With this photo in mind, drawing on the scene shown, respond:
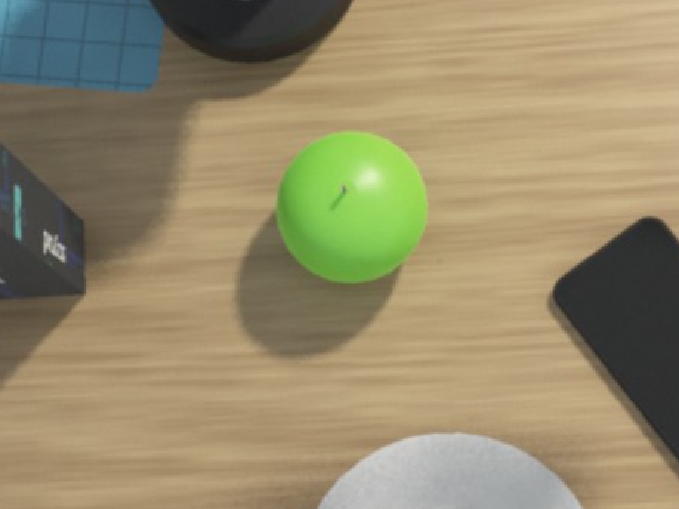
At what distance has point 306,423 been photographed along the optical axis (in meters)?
0.985

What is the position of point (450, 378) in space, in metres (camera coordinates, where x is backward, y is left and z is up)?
(-0.982, -0.057, -0.064)

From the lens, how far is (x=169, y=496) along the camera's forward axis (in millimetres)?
984

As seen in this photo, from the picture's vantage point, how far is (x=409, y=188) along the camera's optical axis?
3.099ft

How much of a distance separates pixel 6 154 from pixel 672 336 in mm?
349

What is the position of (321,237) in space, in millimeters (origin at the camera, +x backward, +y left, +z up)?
(-937, 9, 8)

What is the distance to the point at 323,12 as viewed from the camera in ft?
3.261

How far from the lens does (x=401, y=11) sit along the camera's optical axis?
102.4 centimetres

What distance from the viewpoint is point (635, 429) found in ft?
3.176

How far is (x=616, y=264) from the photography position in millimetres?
977

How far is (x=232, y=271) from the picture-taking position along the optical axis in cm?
100.4

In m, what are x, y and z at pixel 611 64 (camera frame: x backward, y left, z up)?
(-1.007, -0.144, 0.100)

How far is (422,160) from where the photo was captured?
1006 millimetres
